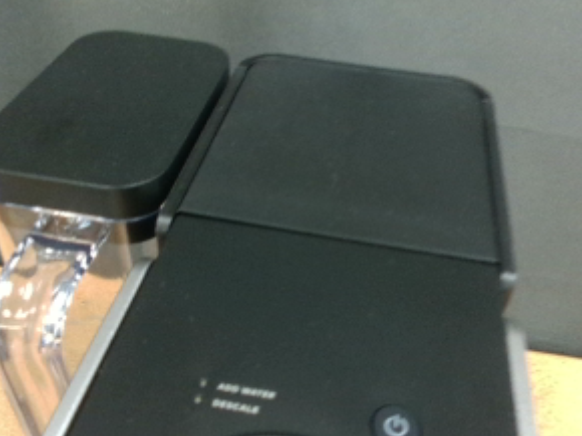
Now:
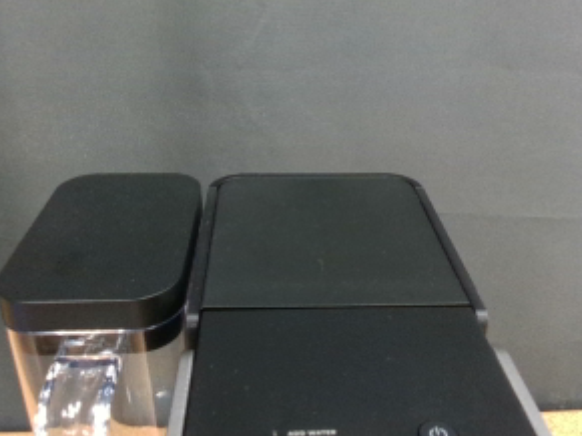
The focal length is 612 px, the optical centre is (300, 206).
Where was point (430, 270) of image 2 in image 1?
[462, 211]
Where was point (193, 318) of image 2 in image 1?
[165, 221]
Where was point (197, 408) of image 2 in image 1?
[129, 332]
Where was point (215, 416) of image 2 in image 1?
[145, 346]
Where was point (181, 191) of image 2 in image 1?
[204, 66]
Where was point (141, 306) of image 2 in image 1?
[118, 195]
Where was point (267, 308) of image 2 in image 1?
[252, 224]
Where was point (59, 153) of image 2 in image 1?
[112, 0]
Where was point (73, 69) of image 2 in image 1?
out of view
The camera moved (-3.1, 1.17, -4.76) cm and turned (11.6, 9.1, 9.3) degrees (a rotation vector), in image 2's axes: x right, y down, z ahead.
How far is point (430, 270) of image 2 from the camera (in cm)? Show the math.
Match in image 1: (462, 211)
Lens distortion: small
Corrected for the turn = (462, 211) rotated by (-11.6, -9.1, -9.3) degrees = (372, 316)
Disparity in x = 372 - 430 = -58 px
Pixels from centre = 372 - 300 = 72 px
Depth = (focal length · move right - pixels from centre · move ahead) / disparity = (612 · (-3.1) - 72 · (-4.76)) / (-58) = (-1897.2 - (-342.72)) / (-58) = -1554.48 / (-58) = 26.8 cm
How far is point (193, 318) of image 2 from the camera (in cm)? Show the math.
Match in image 1: (165, 221)
Lens distortion: small
Corrected for the turn = (165, 221) rotated by (-11.6, -9.1, -9.3) degrees = (68, 383)
Disparity in x = 68 - 193 = -125 px
Pixels from centre = 68 - 300 = -232 px
Depth = (focal length · move right - pixels from centre · move ahead) / disparity = (612 · (-3.1) - (-232) · (-4.76)) / (-125) = (-1897.2 - 1104.32) / (-125) = -3001.52 / (-125) = 24.0 cm
